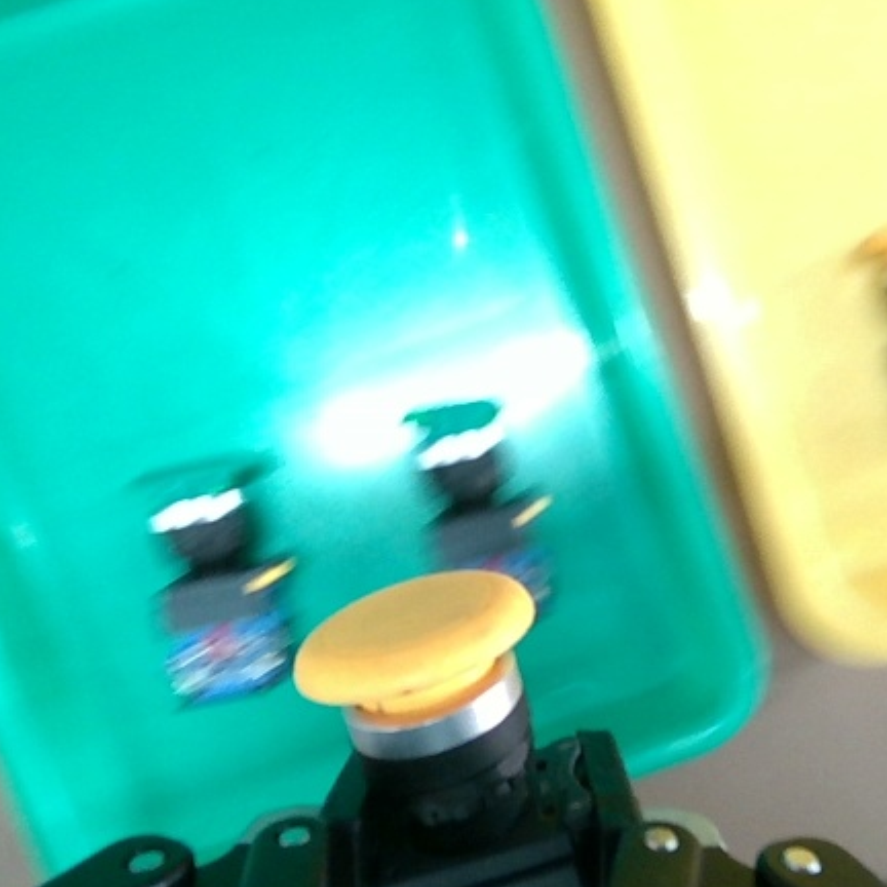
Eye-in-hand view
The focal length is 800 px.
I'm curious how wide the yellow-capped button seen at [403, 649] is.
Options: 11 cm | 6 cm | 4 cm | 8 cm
4 cm
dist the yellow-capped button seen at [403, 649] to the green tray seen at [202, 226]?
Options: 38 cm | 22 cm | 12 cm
22 cm
